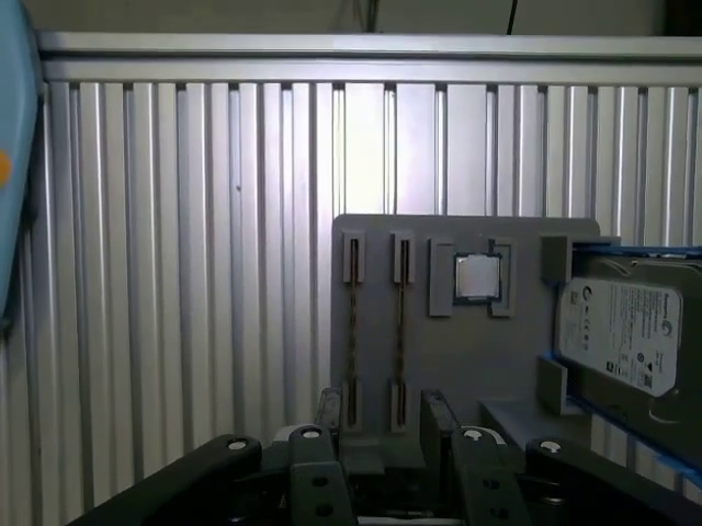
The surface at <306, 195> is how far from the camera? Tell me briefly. About 13.0 inches from the camera.
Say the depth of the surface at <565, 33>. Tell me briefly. Maybe 13.0 inches.
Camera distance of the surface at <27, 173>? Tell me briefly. Somewhere near 12.6 inches.
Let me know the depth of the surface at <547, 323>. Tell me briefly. The camera is 13.0 inches from the surface at <547, 323>.
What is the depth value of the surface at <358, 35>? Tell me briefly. Roughly 12.7 inches from the viewpoint.
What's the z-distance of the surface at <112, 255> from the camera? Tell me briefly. It's roughly 12.9 inches from the lens.
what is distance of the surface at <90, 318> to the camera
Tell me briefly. Around 13.0 inches.
